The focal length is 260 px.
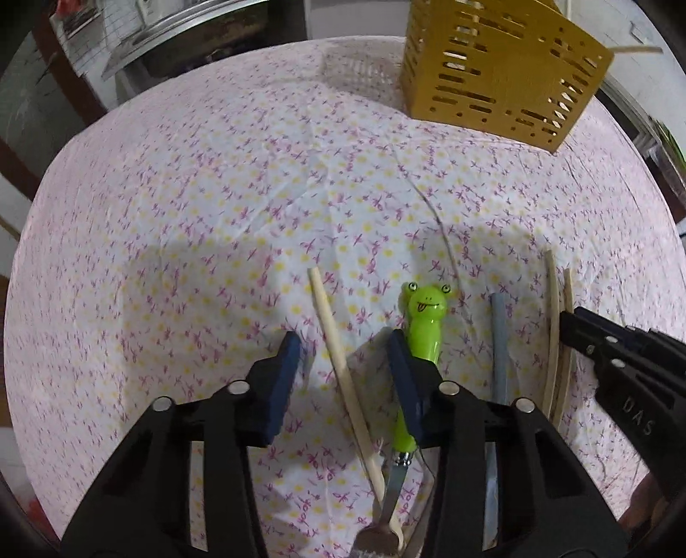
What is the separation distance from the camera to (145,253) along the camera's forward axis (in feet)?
0.44

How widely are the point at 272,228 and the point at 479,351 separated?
12.8cm

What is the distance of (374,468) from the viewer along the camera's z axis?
0.10m

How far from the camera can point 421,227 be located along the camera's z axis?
0.14m

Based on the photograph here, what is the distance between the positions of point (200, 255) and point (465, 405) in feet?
0.47

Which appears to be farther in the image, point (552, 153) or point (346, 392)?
point (552, 153)

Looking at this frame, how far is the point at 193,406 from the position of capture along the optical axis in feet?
0.22

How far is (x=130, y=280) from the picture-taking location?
0.13 meters

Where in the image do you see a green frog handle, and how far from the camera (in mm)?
(422, 326), 114 mm

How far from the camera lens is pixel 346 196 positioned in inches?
5.74

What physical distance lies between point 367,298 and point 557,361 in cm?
12.3

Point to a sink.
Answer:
[180, 30]

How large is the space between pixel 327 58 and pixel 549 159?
9.26 inches

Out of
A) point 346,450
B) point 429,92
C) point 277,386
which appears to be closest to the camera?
point 277,386

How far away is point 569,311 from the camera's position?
0.401ft

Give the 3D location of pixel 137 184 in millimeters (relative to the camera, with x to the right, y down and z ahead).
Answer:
(-162, -71, 154)

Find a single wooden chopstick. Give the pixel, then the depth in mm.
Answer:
[330,330], 122 mm

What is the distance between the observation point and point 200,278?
130mm

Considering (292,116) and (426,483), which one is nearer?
(426,483)

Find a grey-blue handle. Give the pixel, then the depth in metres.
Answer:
(498, 343), 0.118 metres

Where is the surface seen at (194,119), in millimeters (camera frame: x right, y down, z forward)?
(-128, -133, 175)

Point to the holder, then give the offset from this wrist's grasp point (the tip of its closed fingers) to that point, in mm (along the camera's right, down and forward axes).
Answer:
(492, 72), offset (104, -173, -10)
